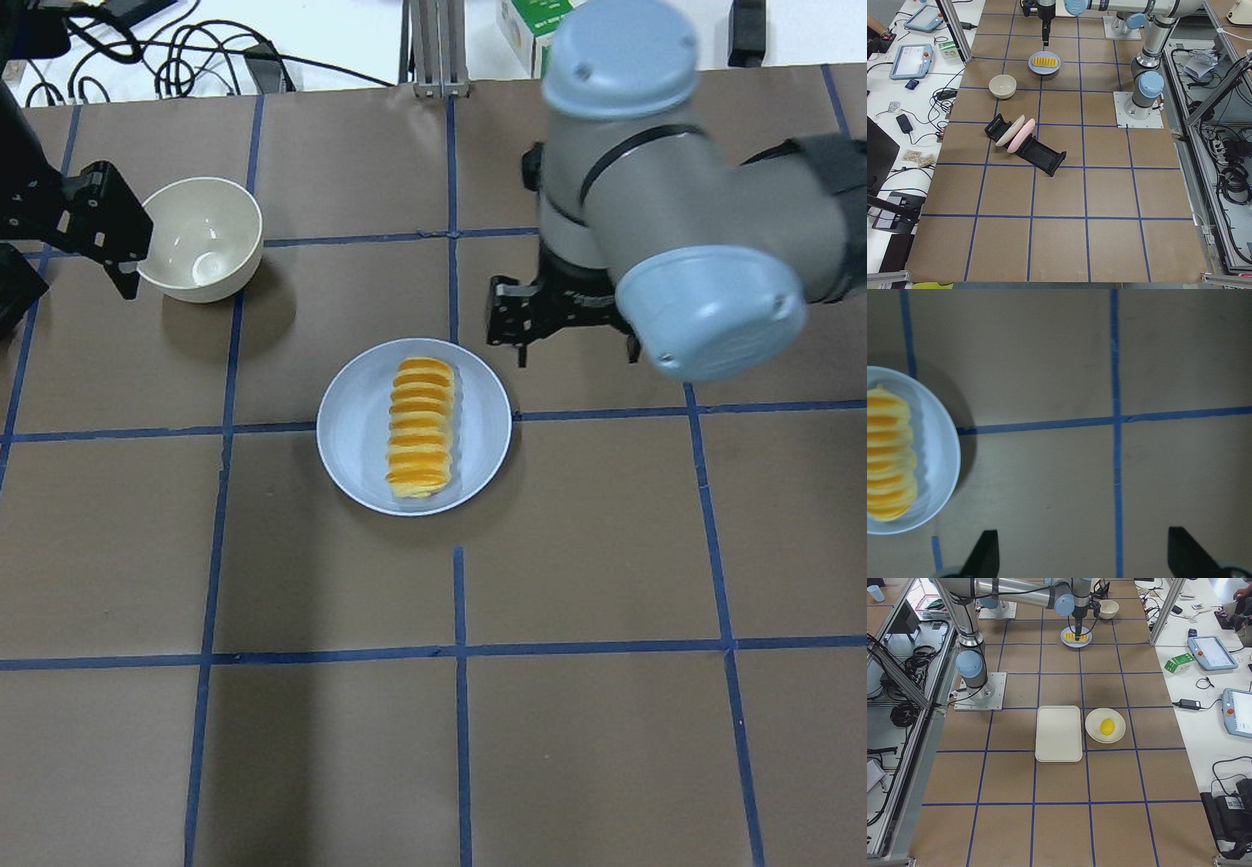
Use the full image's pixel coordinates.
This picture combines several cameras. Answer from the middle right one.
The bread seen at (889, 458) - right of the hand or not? Nope
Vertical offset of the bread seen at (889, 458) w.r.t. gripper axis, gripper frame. 0.017 meters up
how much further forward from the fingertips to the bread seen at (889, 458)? 0.154 meters
